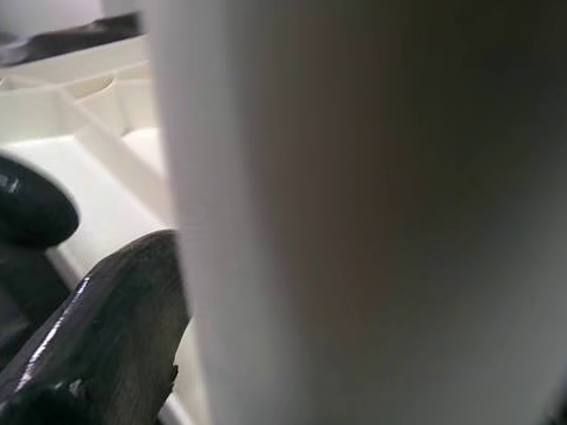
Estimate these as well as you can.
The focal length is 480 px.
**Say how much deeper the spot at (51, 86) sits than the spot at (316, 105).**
About 30.7cm further away.

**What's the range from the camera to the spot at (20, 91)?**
The spot at (20, 91) sits about 34.0cm away.

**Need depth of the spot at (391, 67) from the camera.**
It's roughly 4.1cm from the lens.

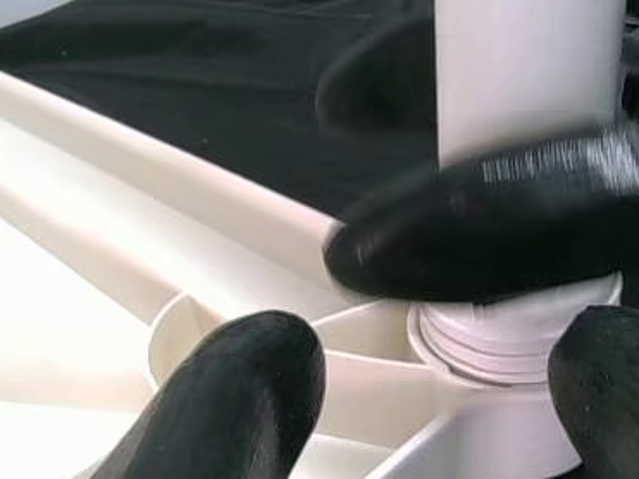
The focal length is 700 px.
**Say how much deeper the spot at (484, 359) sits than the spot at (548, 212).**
About 5.1cm further away.

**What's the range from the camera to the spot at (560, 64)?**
The spot at (560, 64) sits about 10.8cm away.

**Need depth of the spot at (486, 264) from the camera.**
It's roughly 10.3cm from the lens.

